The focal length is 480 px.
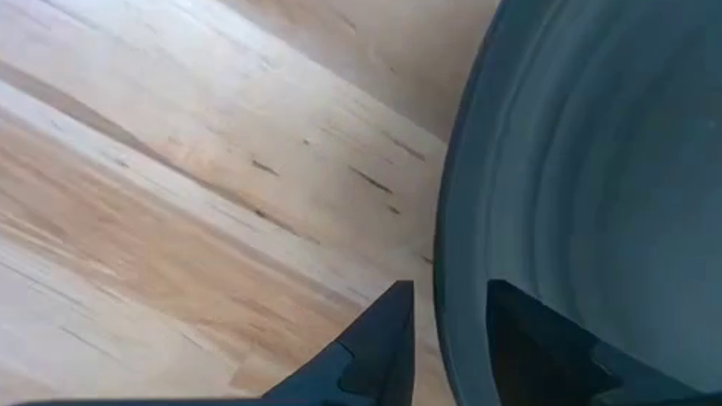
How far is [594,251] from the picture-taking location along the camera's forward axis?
13.8cm

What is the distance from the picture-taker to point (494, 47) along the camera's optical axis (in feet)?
0.398

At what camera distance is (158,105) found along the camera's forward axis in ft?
0.449

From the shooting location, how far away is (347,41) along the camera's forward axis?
0.425 ft

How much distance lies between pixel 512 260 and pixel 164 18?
0.116 meters

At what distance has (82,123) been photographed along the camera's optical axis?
139mm

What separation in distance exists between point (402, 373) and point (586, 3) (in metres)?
0.103

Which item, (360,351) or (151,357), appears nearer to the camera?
(360,351)

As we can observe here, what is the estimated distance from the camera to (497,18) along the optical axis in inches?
4.74

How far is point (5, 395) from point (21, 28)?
11.9 cm

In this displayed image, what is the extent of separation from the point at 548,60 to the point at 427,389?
0.374 ft

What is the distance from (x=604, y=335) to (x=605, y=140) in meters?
0.064

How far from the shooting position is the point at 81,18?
131 mm

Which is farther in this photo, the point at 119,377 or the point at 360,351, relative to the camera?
the point at 119,377

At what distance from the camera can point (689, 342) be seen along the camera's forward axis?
0.146m

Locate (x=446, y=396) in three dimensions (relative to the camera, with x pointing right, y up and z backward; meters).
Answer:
(0.030, -0.069, -0.164)

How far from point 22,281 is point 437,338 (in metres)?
0.131

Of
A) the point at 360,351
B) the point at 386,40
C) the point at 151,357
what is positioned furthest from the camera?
the point at 151,357

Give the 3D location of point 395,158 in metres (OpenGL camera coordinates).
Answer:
(0.010, 0.013, -0.139)

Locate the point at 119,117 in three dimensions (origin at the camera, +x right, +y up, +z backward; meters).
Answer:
(-0.066, 0.023, -0.138)

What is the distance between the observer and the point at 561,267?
0.459 feet

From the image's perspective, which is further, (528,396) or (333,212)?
(333,212)

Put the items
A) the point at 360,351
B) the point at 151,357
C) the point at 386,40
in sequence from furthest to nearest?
the point at 151,357 → the point at 386,40 → the point at 360,351
